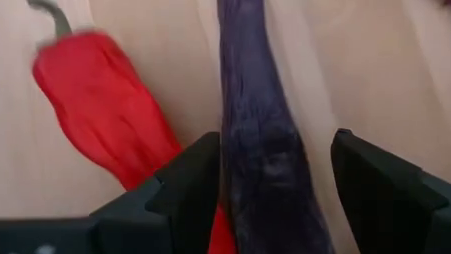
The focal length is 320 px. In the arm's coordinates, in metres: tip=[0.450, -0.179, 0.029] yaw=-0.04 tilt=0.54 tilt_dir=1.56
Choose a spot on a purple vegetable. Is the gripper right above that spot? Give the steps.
Purple vegetable: pixel (254, 128)
Spot straight below the gripper: (279, 145)
Offset right in the image ~ -0.009 m
Offset up in the image ~ 0.006 m
Image right, in the arm's axes = (cos(yaw), sin(yaw)) = (cos(-0.04), sin(-0.04)) = (0.999, -0.040)
Image up, in the arm's axes = (-sin(yaw), cos(yaw)) = (0.040, 0.999)
Move = offset right * image right + offset up * image up = -0.009 * (0.999, -0.040) + 0.006 * (0.040, 0.999) = (-0.009, 0.006) m
Goal = tip + move = (0.450, -0.179) + (-0.009, 0.006) = (0.441, -0.173) m
Length of the move = sqrt((-0.009)**2 + 0.006**2) = 0.011 m
Lined up (within 0.02 m)? 0.011 < 0.02, so yes
